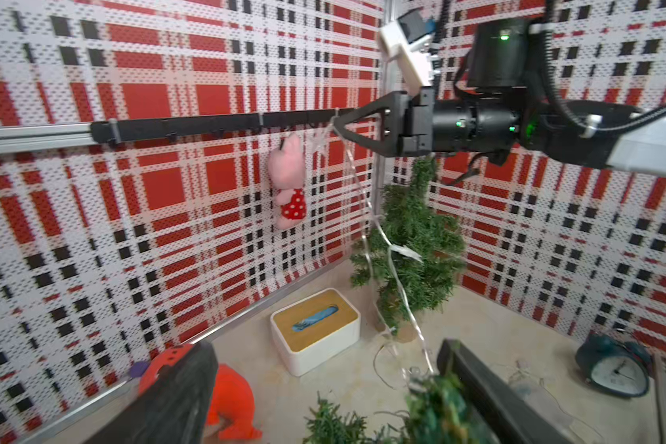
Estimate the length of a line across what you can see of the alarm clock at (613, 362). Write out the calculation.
Actual span ≈ 9.3 cm
Opposite edges: (607, 392), (618, 341)
Span in the image = √((618 − 607)² + (392 − 341)²) = 52 px
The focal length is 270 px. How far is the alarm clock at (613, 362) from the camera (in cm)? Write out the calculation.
Depth = focal length × actual span / span in the image = 270 × 9.3 / 52 = 48.3 cm
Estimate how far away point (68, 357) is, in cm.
48.7
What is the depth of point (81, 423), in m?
0.458
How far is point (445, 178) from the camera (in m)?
0.824
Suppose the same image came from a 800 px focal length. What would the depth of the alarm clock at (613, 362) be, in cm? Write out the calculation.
Depth = focal length × actual span / span in the image = 800 × 9.3 / 52 = 143.1 cm
